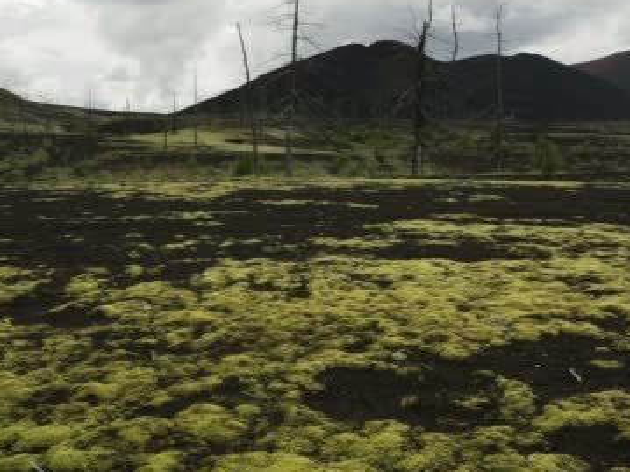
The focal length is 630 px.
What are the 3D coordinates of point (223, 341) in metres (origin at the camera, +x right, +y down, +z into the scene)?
(-0.92, 1.05, 6.27)

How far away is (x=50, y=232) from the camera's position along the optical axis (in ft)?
42.1

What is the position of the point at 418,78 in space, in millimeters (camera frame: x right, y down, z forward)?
(5868, -9069, 36781)

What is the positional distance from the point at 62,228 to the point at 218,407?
393 inches

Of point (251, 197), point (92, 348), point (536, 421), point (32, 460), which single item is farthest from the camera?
point (251, 197)

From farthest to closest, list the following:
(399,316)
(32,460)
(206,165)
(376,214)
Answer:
(206,165) > (376,214) > (399,316) > (32,460)

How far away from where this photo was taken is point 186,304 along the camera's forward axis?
297 inches

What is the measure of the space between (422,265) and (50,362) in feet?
19.2

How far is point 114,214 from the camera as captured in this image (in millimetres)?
15869

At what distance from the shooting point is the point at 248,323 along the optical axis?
22.3ft

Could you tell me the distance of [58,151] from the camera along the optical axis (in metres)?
60.3

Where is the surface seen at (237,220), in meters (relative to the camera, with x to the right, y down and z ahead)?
(-1.85, -0.38, 14.95)

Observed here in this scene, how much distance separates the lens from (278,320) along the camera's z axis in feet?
22.7

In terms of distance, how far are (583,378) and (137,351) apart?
3.94m

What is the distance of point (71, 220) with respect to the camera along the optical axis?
14.7 meters

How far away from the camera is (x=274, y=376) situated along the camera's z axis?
537 cm

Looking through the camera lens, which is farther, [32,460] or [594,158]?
[594,158]

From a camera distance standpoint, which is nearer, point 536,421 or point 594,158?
point 536,421

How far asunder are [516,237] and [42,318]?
29.2ft

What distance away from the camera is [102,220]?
14.9 m

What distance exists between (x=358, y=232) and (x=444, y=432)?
8.85m

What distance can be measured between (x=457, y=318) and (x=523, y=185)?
69.3 feet

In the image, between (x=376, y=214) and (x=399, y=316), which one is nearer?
(x=399, y=316)
